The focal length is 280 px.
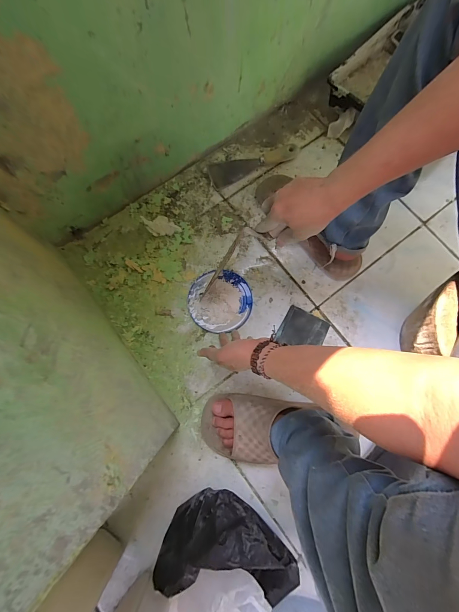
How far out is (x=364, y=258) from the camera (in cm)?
59.1

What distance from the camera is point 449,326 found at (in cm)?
39.5

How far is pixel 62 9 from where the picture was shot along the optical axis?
0.307 m

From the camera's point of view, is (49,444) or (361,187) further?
(361,187)

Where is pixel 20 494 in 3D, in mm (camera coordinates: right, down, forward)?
(-103, 93, 139)

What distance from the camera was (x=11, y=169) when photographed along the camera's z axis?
401mm

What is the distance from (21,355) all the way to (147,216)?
44.1 cm

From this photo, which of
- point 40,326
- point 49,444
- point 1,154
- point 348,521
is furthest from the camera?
point 1,154

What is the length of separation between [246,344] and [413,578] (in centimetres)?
28.5

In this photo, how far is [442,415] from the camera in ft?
0.621

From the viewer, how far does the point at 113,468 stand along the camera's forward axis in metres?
0.225

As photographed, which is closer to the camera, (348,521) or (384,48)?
(348,521)

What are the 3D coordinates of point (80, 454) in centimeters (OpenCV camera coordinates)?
(-10.6, 10.6, 20.2)

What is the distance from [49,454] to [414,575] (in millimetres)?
218

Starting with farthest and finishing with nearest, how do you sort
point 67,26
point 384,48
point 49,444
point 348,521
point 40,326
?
point 384,48
point 67,26
point 40,326
point 348,521
point 49,444

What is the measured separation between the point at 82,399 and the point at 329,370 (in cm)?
23.5

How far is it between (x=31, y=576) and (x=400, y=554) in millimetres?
189

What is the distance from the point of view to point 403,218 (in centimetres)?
60.6

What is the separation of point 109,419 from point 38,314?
0.132 m

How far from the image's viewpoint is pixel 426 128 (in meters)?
0.258

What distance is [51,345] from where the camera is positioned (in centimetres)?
27.6

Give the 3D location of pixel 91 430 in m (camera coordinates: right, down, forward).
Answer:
(-0.116, 0.104, 0.238)
